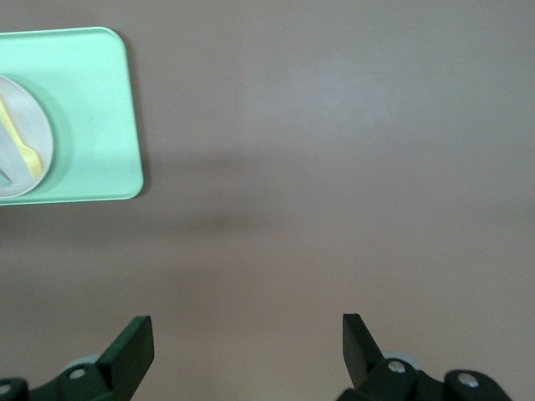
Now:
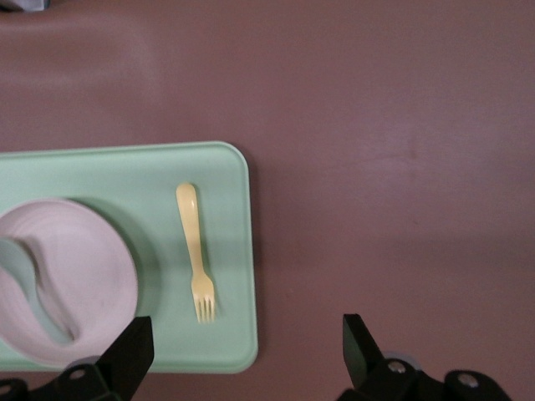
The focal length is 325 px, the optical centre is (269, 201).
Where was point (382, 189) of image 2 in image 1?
[221, 62]
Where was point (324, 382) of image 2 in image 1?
[193, 205]
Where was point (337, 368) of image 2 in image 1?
[200, 194]
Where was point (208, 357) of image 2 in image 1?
[111, 190]
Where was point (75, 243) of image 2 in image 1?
[5, 109]
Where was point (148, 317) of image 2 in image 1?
on the gripper
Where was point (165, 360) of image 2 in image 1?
[82, 195]
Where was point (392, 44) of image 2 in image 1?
out of view
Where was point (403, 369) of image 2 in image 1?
on the gripper
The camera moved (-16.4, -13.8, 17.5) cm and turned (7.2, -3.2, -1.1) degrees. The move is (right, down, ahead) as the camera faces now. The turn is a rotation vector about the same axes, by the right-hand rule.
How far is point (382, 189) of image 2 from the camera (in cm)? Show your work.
In image 1: (221, 62)
Lens distortion: small
With the camera's turn undone = (221, 62) rotated by (-7.2, 3.2, 1.1) degrees = (243, 108)
Shift in x = 243 - 382 = -139 px
Pixels from centre = 243 - 269 = -26 px
Depth = (focal length × move right - pixels from centre × move ahead) / shift = (325 × (-16.4) - (-26) × 17.5) / (-139) = (-5330 - (-455)) / (-139) = -4875 / (-139) = 35.1 cm
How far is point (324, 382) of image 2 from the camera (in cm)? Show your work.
In image 1: (193, 205)
Lens distortion: small
With the camera's turn undone = (193, 205) rotated by (-7.2, 3.2, 1.1) degrees = (211, 245)
Shift in y = 245 - 382 = -137 px
Pixels from centre = 245 - 201 = 44 px
Depth = (focal length × move down - pixels from centre × move ahead) / shift = (325 × (-13.8) - 44 × 17.5) / (-137) = (-4485 - 770) / (-137) = -5255 / (-137) = 38.4 cm
